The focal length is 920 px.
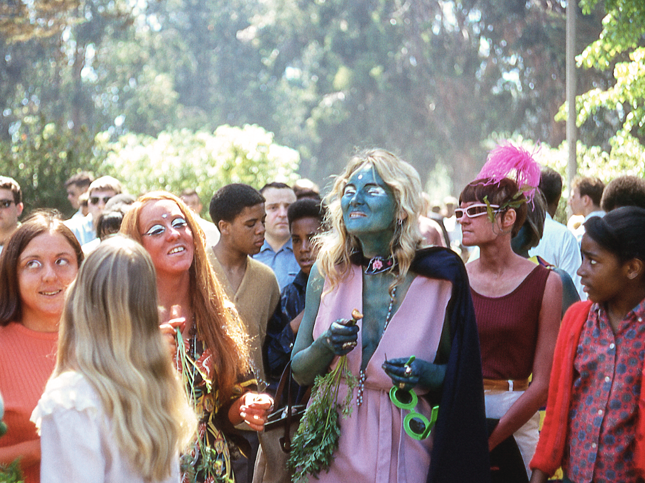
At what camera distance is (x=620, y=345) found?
372 cm

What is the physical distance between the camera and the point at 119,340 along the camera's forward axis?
278 cm

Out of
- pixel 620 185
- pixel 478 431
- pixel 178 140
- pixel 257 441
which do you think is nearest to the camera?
pixel 478 431

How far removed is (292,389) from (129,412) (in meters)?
1.46

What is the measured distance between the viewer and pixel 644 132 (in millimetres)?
28497

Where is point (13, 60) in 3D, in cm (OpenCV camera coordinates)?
(-1704, -1002, 5043)

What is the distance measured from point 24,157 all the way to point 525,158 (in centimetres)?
1786

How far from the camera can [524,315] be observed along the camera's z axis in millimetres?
4300

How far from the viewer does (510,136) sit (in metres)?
46.5

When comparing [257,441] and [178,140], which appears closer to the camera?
[257,441]

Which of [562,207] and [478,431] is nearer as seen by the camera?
[478,431]

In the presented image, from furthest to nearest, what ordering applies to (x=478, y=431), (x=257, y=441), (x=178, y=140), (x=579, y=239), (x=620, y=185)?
(x=178, y=140) > (x=579, y=239) > (x=620, y=185) > (x=257, y=441) > (x=478, y=431)

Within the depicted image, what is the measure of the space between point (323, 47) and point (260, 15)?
33.2 feet

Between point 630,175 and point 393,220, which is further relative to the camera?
point 630,175

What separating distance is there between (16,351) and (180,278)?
0.91 m

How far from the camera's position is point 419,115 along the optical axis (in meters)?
52.7

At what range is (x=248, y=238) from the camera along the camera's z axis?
599cm

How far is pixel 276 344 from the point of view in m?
5.59

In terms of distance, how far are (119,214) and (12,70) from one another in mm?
48370

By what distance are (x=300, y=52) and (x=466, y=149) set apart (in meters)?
15.4

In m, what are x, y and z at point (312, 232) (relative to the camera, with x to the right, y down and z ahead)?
(-0.07, -0.07, 6.43)

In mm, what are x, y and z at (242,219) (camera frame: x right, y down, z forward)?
(-524, -146, 5998)

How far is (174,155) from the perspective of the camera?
957 inches
